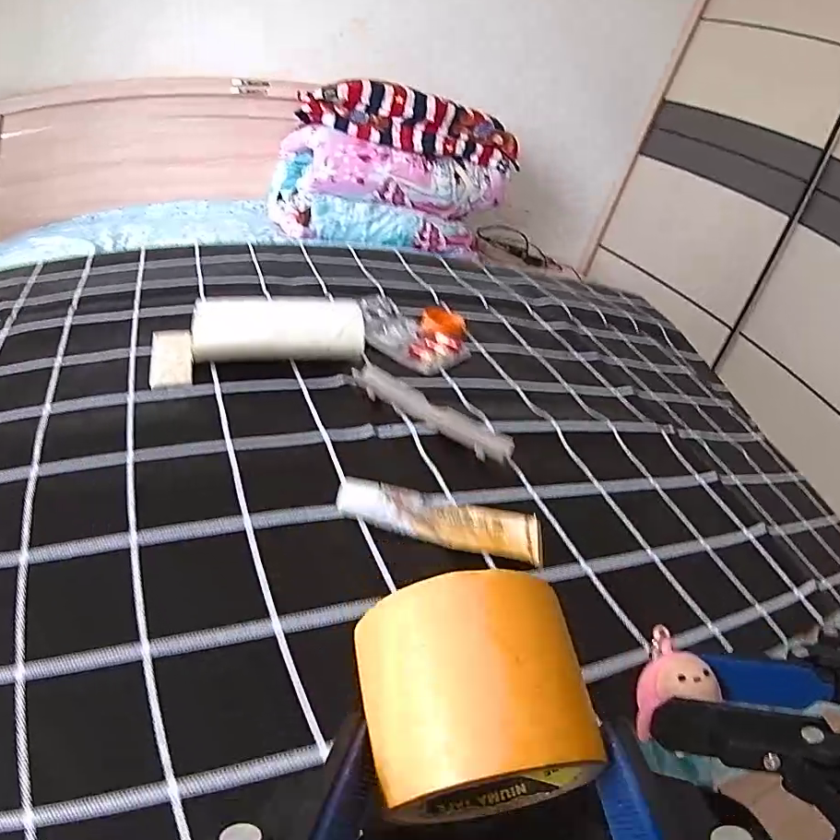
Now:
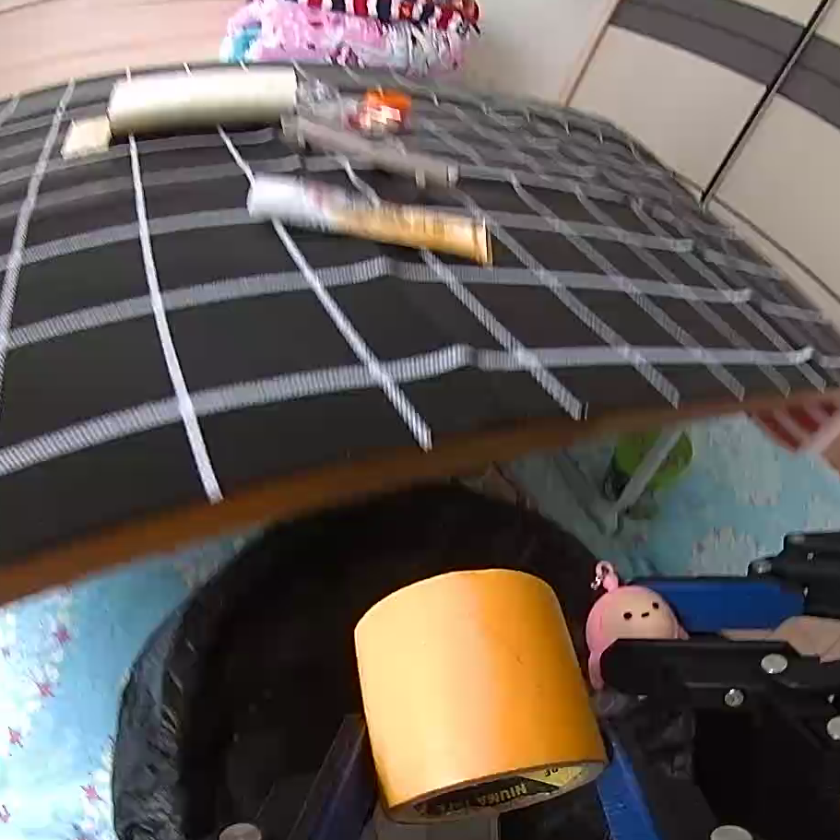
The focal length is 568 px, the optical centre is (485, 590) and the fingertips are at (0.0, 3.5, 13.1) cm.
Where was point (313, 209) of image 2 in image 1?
[394, 517]
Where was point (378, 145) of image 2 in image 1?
[439, 401]
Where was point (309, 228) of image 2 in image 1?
[389, 530]
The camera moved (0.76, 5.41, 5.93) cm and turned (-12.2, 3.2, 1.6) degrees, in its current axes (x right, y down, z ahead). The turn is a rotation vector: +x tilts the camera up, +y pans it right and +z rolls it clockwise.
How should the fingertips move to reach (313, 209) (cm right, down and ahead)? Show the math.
Match in image 1: (394, 517)
Lens distortion: too large to triangulate
Depth ~ 15.6 cm
Right of the camera ~ -5.9 cm
Down from the camera ~ -13.0 cm
Offset = (right, down, depth) - fingertips = (-5.9, -13.0, 15.6) - (0.0, 3.5, 13.1) = (-5.9, -16.5, 2.5) cm
Would the fingertips close on that exact spot? no
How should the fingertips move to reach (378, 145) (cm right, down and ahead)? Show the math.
Match in image 1: (439, 401)
Lens distortion: too large to triangulate
Depth ~ 20.1 cm
Right of the camera ~ -5.0 cm
Down from the camera ~ -20.8 cm
Offset = (right, down, depth) - fingertips = (-5.0, -20.8, 20.1) - (0.0, 3.5, 13.1) = (-5.0, -24.3, 7.0) cm
Would the fingertips close on that exact spot? no
